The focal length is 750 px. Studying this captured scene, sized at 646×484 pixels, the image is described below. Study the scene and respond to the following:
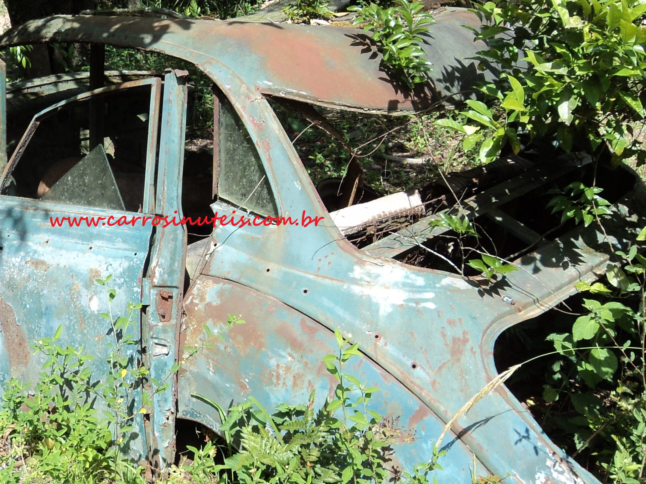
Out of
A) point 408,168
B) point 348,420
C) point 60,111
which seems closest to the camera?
point 348,420

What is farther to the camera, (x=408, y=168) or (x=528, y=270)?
(x=408, y=168)

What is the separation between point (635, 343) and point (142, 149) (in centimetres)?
280

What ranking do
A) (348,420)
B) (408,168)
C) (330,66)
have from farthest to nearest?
(408,168)
(330,66)
(348,420)

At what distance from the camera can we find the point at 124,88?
309 cm

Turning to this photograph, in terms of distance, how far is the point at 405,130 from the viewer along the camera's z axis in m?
6.83

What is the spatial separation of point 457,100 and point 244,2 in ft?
17.9

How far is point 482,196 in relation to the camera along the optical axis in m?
3.10

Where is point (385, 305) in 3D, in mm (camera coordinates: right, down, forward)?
(204, 211, 2474)

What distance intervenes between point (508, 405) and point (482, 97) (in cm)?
152

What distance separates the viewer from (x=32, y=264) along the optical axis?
298 cm

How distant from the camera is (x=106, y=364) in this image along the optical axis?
279 centimetres

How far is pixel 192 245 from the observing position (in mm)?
3172

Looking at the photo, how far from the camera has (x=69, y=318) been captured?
288 cm

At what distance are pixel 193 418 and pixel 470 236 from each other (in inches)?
56.5

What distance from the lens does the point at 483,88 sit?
2588 mm

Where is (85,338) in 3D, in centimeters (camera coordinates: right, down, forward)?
(-90, 37, 284)

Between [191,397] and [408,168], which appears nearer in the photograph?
[191,397]

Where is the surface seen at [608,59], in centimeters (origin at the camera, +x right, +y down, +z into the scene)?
(87, -56, 232)

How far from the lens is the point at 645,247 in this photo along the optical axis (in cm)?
274

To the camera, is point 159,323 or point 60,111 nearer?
point 159,323

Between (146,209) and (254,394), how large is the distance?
0.84 meters

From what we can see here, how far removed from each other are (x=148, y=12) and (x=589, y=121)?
2.05 meters
